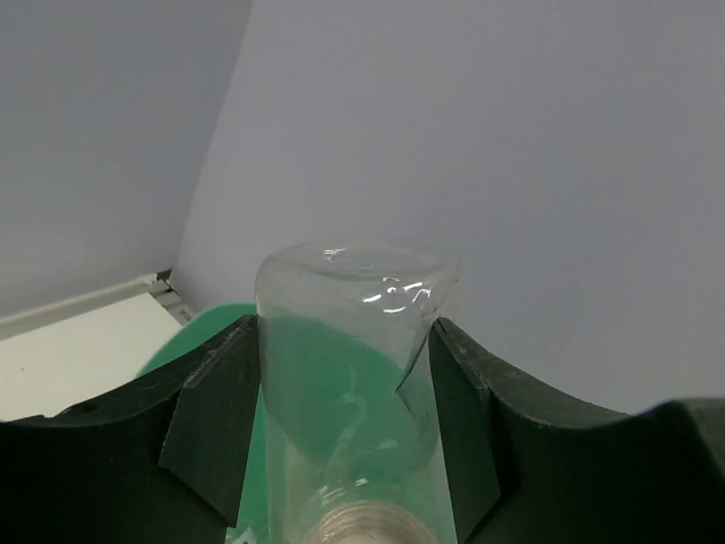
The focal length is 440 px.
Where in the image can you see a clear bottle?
(346, 330)

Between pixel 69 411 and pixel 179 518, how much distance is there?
1.11 inches

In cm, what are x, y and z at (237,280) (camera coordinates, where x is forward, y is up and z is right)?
(63.6, -0.3, -18.4)

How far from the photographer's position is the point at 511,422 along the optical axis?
0.069 m

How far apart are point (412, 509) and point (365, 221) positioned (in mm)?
368

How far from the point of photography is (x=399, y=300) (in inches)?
6.41

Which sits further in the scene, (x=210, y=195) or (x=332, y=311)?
(x=210, y=195)

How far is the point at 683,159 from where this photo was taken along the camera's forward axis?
334 mm

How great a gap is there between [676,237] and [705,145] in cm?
7.0

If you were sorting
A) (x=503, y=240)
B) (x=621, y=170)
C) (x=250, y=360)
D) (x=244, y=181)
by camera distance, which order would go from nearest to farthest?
(x=250, y=360) → (x=621, y=170) → (x=503, y=240) → (x=244, y=181)

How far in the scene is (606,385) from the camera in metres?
0.411

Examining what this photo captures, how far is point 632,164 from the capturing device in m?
0.353

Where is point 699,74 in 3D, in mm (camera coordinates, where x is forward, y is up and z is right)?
(317, 147, 241)

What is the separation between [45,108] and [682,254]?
0.565 metres

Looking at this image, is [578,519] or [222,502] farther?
[222,502]

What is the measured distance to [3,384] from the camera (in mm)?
447

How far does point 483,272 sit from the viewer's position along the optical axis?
44.6 centimetres

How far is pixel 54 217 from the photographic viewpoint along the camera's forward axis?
1.565ft
